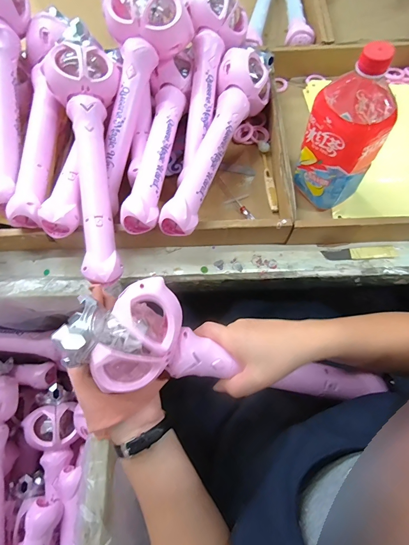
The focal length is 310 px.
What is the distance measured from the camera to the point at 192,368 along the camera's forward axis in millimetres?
311

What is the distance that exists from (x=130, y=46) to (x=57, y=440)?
633 millimetres

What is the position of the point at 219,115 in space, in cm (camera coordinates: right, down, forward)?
(2.2, -23.7, 47.3)

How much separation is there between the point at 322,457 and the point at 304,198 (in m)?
0.372

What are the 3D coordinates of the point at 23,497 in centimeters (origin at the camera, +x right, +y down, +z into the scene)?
(-30.7, 38.1, 52.9)

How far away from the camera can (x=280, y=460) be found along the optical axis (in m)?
0.294

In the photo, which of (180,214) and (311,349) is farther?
(180,214)

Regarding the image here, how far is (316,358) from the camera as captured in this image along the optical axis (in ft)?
1.059

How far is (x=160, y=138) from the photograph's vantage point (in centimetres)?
46.1

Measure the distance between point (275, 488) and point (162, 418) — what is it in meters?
0.125

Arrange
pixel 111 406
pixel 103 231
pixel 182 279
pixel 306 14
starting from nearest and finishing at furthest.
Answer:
pixel 111 406 < pixel 103 231 < pixel 182 279 < pixel 306 14

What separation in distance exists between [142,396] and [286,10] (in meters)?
0.801

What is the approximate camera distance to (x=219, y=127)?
1.526ft

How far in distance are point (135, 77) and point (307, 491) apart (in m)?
0.530

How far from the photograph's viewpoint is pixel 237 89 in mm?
486

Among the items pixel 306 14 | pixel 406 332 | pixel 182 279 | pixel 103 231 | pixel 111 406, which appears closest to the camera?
pixel 111 406

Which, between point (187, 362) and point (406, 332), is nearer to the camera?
point (187, 362)

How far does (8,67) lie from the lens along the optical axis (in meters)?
0.445

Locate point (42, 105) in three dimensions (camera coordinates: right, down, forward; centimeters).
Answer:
(-23.9, -24.6, 46.0)

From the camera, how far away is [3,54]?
0.439m

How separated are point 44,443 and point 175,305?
400mm

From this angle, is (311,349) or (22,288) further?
(22,288)

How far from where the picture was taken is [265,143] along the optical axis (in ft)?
1.757
